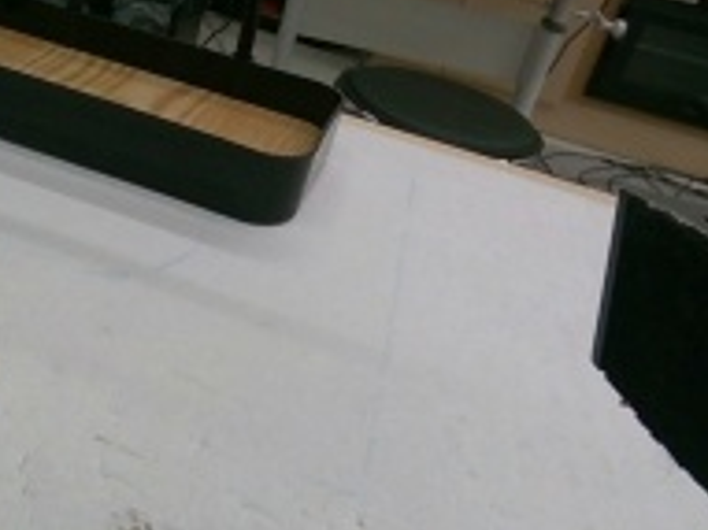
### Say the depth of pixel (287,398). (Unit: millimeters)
228 mm

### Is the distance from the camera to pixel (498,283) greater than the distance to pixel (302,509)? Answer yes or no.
yes

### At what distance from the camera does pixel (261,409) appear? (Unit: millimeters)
221 mm

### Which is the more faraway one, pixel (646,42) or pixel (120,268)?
pixel (646,42)

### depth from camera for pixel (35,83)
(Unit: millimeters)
292 mm

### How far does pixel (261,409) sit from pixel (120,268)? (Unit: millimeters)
71 mm

